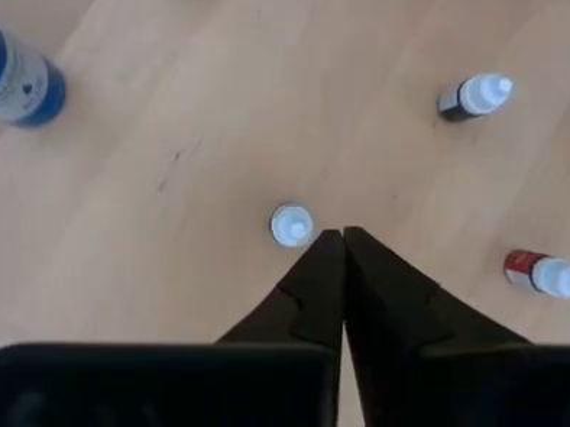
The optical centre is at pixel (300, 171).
Input: If the gripper had to move its fingertip point to the tiny white-capped bottle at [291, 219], what x, y, z displacement in cm along the camera axes (x right, y down, z forward) would that be?
Output: (-1.4, 0.1, 9.2)
